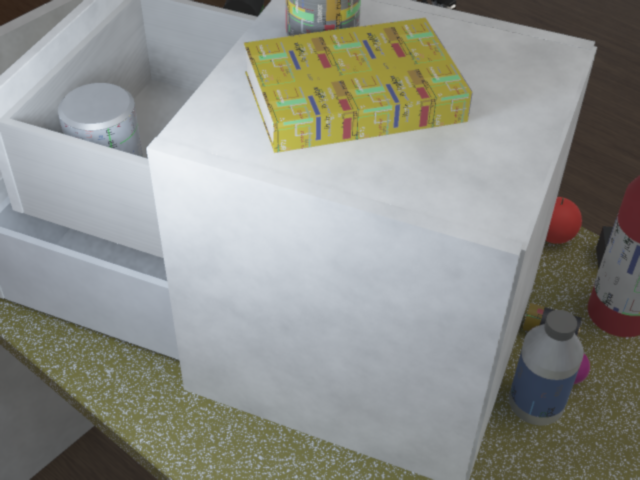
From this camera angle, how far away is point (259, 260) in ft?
2.701

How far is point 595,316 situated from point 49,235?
0.664 meters

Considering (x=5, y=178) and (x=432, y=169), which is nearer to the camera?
(x=432, y=169)

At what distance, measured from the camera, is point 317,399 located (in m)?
0.938

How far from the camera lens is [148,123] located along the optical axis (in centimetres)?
106.3

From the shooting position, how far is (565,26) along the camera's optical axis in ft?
9.827

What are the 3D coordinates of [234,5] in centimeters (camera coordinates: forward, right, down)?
(133.4, -12.3, -33.7)

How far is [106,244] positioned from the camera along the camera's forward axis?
115.7 cm

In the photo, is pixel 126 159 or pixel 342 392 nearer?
pixel 126 159

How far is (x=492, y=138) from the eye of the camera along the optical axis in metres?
0.796

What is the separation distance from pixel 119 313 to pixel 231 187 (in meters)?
0.314

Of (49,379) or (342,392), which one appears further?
(49,379)

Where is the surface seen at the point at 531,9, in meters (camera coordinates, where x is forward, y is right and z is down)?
(3.064, 0.698, -0.761)

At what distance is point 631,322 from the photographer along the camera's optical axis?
1069 millimetres

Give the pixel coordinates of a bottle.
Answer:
(546,370)

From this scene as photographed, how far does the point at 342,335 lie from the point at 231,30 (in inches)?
15.00

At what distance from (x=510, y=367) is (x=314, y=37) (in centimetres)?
45.0

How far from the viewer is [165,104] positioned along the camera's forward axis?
3.569 feet
